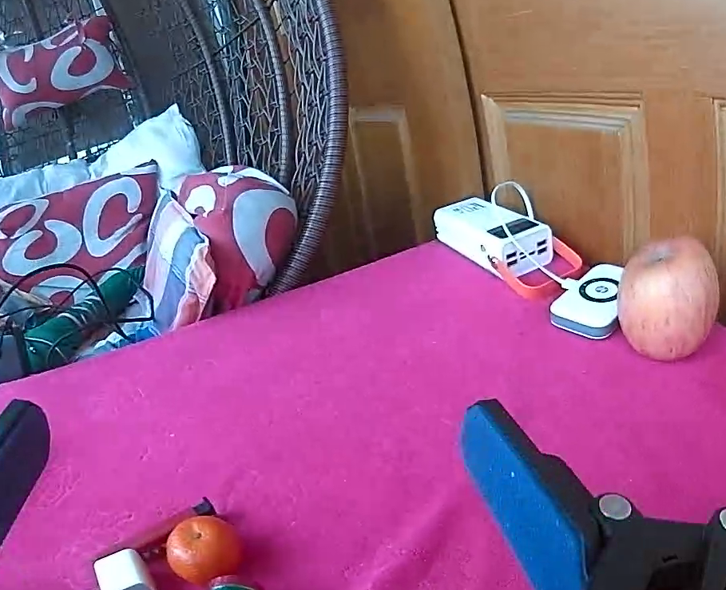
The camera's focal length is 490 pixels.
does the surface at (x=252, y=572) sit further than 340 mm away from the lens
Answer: no
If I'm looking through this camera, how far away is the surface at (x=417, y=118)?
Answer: 64.8 cm
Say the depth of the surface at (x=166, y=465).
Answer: 32.3 cm
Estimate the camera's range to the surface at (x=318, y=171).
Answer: 62.2 cm
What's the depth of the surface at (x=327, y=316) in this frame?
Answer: 48.7 cm
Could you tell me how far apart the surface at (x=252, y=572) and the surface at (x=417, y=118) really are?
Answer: 58.5 cm
